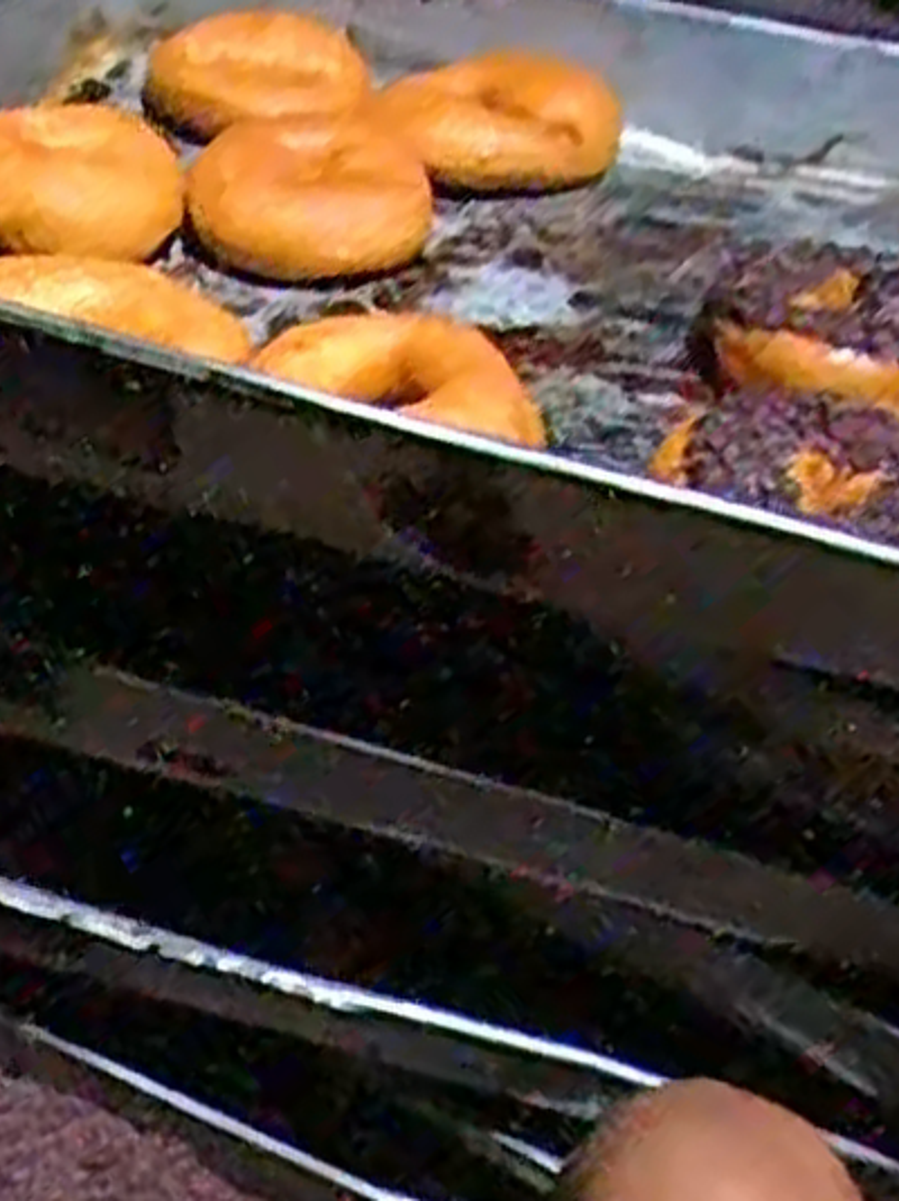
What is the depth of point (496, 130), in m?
0.666
